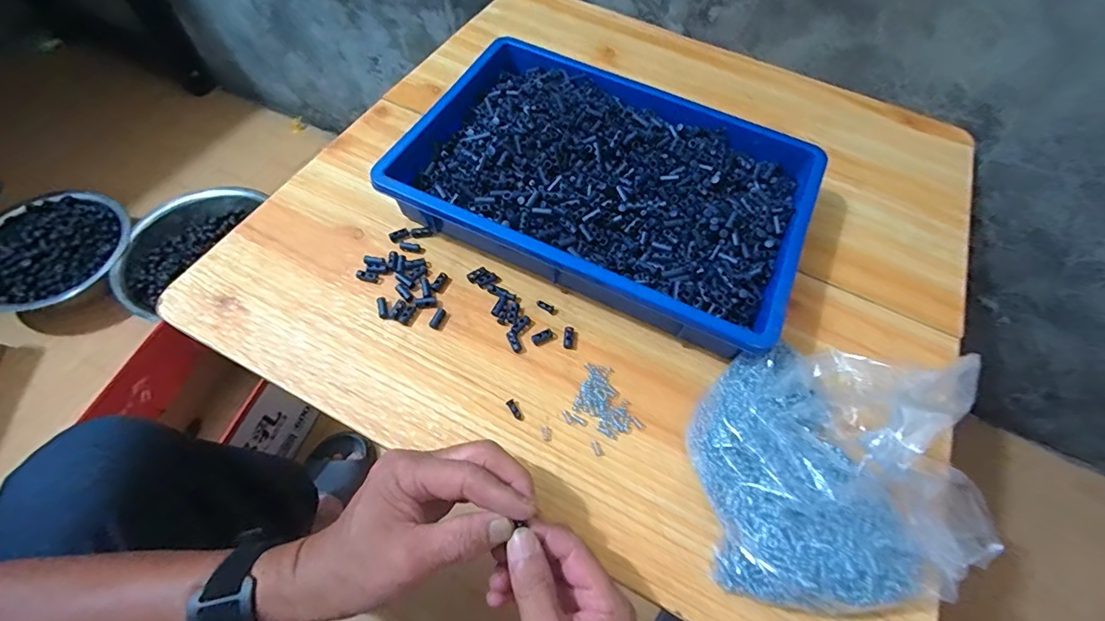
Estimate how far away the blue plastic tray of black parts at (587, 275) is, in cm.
46.7
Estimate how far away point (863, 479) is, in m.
0.281
